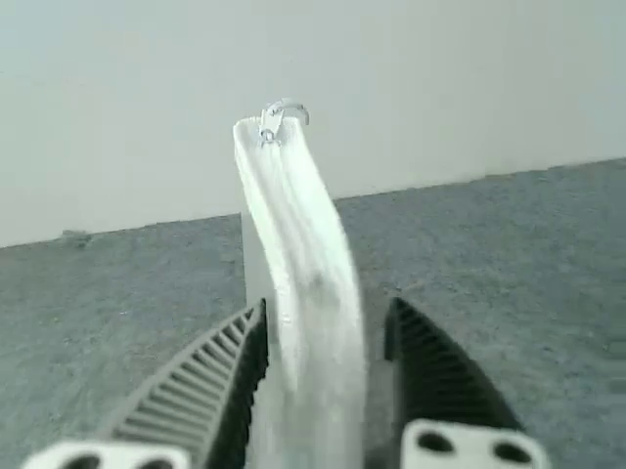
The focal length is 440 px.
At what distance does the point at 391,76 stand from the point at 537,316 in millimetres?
277

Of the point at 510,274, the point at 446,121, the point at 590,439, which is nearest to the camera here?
the point at 590,439

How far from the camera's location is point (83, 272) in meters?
0.42

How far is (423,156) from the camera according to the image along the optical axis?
510 millimetres

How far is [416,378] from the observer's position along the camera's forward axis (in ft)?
0.30

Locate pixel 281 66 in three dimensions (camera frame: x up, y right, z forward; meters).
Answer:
(0.172, -0.030, 0.444)

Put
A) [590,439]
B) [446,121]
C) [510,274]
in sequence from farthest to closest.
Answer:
[446,121] > [510,274] > [590,439]

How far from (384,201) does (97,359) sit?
301mm

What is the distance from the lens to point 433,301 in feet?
1.11

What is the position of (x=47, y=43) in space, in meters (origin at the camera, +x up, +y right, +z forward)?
(0.181, -0.245, 0.409)

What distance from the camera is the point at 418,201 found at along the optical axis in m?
0.46

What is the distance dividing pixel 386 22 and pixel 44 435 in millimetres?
437

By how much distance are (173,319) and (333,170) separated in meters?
0.24

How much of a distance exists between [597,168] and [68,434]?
55.4 cm

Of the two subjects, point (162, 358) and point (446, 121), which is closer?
point (162, 358)

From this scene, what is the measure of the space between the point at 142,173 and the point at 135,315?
18.5 cm

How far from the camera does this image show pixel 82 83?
0.44 metres

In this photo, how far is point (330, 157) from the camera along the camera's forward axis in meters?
0.50

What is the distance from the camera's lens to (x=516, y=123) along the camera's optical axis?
0.51 m

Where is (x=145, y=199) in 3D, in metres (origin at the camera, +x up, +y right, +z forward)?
(0.042, -0.183, 0.487)

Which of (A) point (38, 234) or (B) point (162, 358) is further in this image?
(A) point (38, 234)

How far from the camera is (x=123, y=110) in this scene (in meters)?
0.46
